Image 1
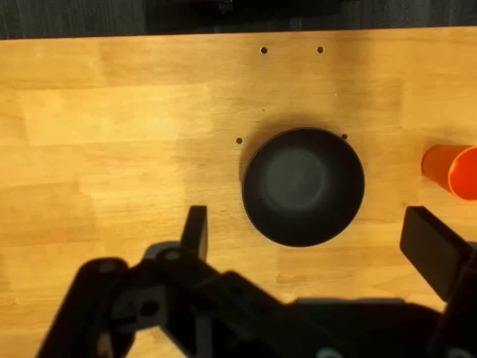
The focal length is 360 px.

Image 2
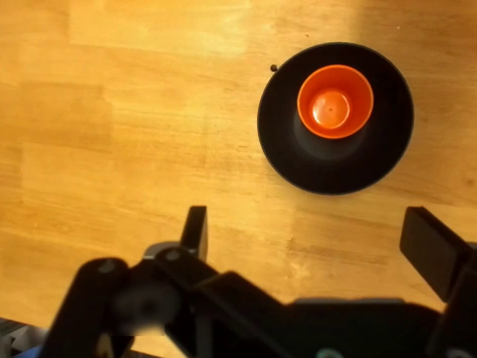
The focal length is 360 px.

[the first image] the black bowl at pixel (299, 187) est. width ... 17.2cm
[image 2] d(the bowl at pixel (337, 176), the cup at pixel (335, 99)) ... 9.8cm
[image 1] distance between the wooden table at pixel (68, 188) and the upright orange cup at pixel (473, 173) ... 61.5cm
